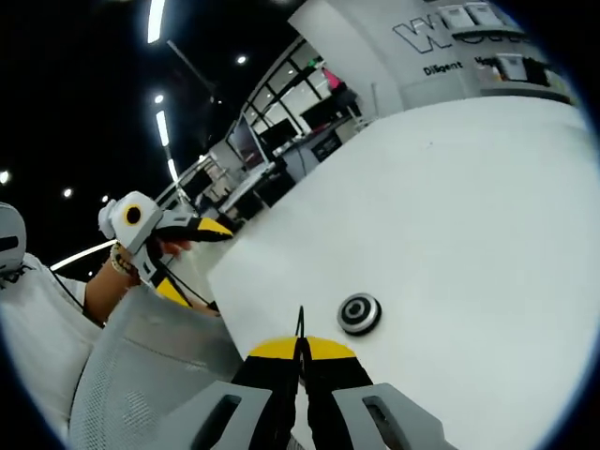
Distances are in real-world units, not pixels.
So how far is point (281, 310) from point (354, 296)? 11.8 cm.
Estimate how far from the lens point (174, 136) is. 308.8 cm.
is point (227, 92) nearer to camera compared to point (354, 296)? No.
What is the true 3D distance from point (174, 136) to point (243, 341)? 445.0 cm.
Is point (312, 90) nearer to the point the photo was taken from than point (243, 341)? No.
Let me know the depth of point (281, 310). 26.3 cm.
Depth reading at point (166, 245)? 26.2 cm.
